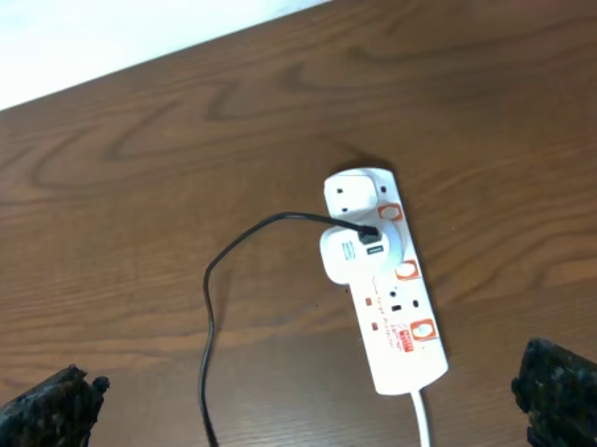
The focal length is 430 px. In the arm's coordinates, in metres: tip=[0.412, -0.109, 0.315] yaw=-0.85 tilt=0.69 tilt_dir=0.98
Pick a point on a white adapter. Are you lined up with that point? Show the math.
White adapter: at (372, 263)
Spot straight below the gripper: (358, 350)
Gap right in the picture ≈ 0.016 m
Gap up in the picture ≈ 0.073 m
Picture right, in the arm's axes = (cos(yaw), sin(yaw)) = (cos(-0.85), sin(-0.85)) = (0.660, -0.751)
Picture up, in the arm's axes = (-sin(yaw), cos(yaw)) = (0.751, 0.660)
Move = gap right * picture right + gap up * picture up = 0.016 * (0.660, -0.751) + 0.073 * (0.751, 0.660) = (0.065, 0.036) m
Goal = tip + move = (0.412, -0.109) + (0.065, 0.036) = (0.477, -0.073) m
Distance to move = sqrt(0.065^2 + 0.036^2) = 0.074 m
Lined up (within 0.02 m)? 0.074 >= 0.02, so no
